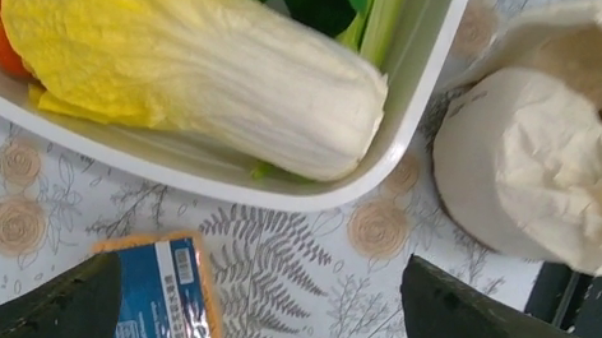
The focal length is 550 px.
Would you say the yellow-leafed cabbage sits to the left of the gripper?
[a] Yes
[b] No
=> [a]
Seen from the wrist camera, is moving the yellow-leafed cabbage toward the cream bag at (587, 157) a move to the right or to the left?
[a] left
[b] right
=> [b]
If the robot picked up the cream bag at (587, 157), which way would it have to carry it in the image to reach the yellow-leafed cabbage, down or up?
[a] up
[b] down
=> [a]
